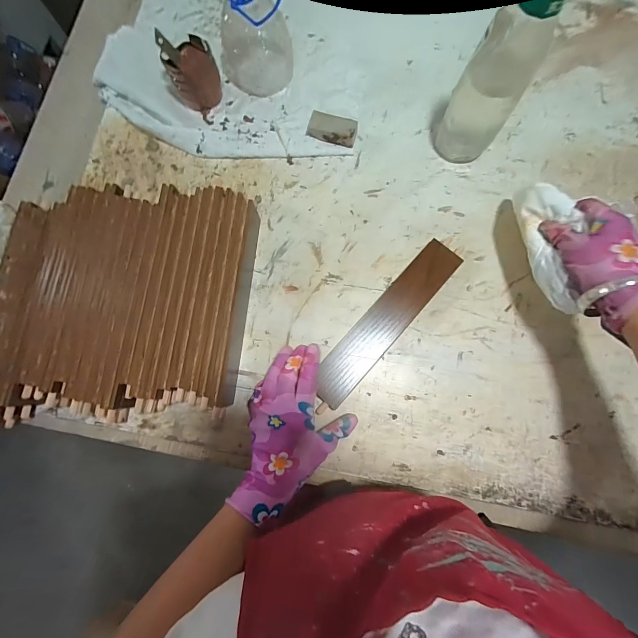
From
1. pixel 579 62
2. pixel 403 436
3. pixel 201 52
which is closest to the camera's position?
pixel 403 436

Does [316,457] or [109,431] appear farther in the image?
[109,431]

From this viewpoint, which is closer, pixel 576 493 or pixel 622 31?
pixel 576 493

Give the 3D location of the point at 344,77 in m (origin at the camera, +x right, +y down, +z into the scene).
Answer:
(0.040, -0.380, 0.495)

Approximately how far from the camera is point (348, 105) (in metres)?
0.484

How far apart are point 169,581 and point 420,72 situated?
2.382 feet

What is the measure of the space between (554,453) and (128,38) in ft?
2.808

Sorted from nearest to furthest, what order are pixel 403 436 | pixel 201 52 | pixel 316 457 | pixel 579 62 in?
pixel 316 457, pixel 403 436, pixel 201 52, pixel 579 62

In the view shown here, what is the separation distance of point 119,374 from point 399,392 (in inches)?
13.21

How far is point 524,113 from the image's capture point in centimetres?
47.5

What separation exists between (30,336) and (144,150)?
306 millimetres

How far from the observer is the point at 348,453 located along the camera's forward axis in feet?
1.272

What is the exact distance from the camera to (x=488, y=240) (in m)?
0.438

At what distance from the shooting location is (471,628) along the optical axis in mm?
169

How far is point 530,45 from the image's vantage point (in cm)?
32.7

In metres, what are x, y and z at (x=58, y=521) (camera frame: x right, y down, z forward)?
(-1.133, 0.880, 1.371)

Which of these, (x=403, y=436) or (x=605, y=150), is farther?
(x=605, y=150)

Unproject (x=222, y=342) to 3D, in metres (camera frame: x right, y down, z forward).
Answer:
(-0.113, 0.027, 0.369)

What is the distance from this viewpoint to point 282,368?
1.223ft

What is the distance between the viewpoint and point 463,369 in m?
0.404

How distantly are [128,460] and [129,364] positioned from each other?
1257 millimetres

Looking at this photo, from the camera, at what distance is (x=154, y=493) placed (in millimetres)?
1350

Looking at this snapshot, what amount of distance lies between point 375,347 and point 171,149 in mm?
421
